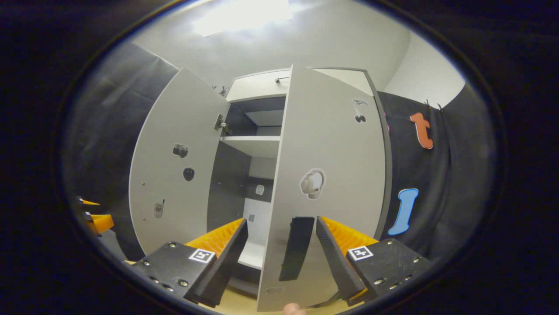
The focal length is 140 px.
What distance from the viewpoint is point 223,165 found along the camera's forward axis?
458 mm

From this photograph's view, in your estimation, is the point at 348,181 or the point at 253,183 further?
the point at 253,183

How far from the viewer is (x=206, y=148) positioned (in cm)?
35.6

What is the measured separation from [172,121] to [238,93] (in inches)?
10.98

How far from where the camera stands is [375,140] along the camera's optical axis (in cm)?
26.5

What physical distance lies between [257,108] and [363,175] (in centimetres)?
42.4

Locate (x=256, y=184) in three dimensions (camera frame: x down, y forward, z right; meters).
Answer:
(0.129, 0.661, -0.114)

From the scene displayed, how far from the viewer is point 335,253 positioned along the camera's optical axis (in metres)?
0.078

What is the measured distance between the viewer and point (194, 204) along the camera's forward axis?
31.4 centimetres

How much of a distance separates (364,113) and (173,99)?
1.425ft

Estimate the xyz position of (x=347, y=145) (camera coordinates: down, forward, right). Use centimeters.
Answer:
(-3.1, 23.9, 12.6)

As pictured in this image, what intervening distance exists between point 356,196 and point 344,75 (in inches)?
16.24

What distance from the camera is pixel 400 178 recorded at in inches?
20.46

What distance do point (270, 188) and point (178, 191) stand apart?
1.465ft

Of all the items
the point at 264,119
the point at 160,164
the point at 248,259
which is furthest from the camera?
the point at 264,119

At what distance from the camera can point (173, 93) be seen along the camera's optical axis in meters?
0.206

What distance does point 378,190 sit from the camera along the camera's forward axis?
9.80 inches

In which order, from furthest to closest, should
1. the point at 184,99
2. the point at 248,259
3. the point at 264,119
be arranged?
1. the point at 264,119
2. the point at 248,259
3. the point at 184,99

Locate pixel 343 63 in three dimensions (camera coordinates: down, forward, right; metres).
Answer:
(-1.276, 1.125, 0.726)

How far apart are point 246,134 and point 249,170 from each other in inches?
7.70

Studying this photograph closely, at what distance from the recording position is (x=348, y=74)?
13.49 inches

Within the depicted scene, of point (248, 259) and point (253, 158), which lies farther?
point (253, 158)

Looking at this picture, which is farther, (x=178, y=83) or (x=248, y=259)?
(x=248, y=259)
